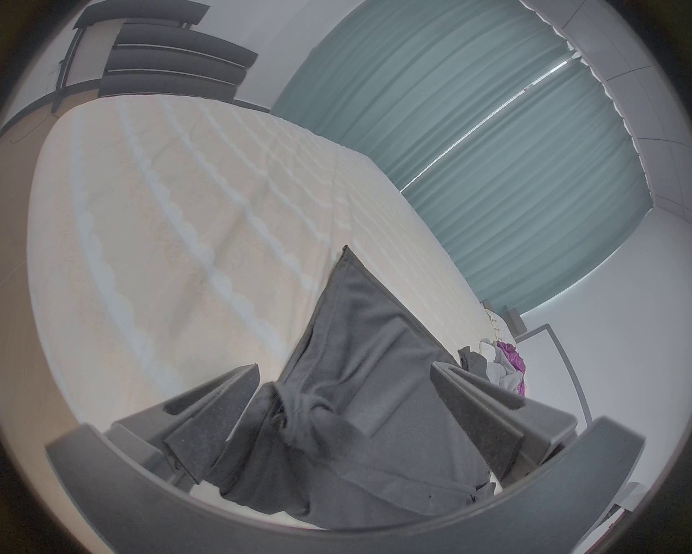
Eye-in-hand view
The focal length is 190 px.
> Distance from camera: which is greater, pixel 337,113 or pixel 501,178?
pixel 337,113
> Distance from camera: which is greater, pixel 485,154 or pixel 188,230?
pixel 485,154
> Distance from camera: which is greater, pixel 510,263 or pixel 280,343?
pixel 510,263
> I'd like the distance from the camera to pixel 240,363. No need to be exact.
0.12 m
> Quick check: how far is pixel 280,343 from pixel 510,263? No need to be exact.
1.93 m
